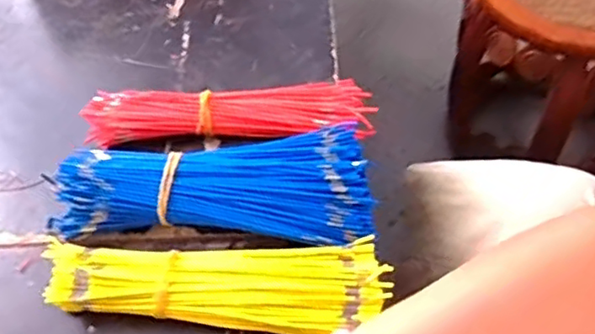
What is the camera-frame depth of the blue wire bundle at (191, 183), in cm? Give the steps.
Opposite edges: (49, 221), (371, 190)
True span parallel to the image plane ≈ 25.8 cm
Span in the image = √((371 − 49)² + (221 − 190)²) = 323 px
Focal length ≈ 610 px
Depth = focal length × true span / span in the image = 610 × 25.8 / 323 = 48.7 cm
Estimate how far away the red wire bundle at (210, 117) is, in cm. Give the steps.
Opposite edges: (81, 117), (377, 108)
True span parallel to the image plane ≈ 26.5 cm
Span in the image = √((377 − 81)² + (117 − 108)²) = 296 px
Depth = focal length × true span / span in the image = 610 × 26.5 / 296 = 54.6 cm
